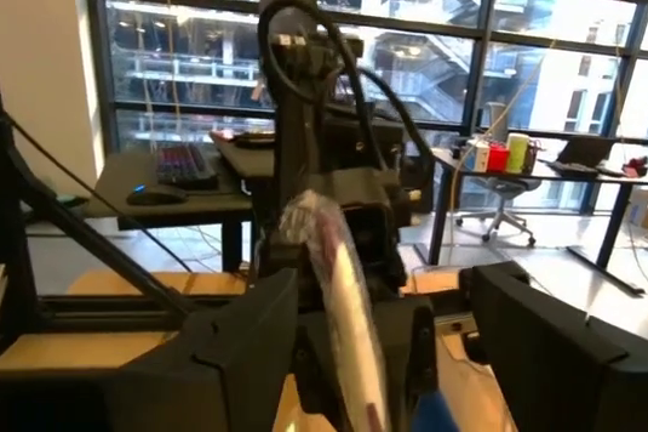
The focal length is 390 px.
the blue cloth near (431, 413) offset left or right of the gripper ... Right by 0.08 m.
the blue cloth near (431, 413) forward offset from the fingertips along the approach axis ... 0.25 m.
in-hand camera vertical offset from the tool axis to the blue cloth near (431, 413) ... Down by 0.32 m.
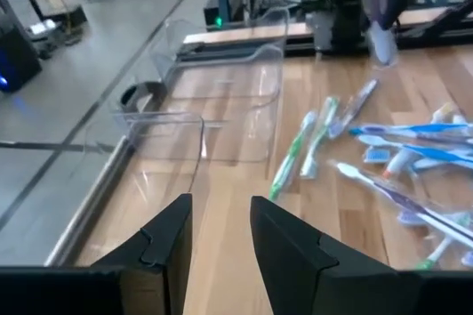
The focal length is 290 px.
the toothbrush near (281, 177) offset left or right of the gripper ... Right by 0.10 m.
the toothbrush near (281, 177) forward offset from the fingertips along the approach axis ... 0.27 m.
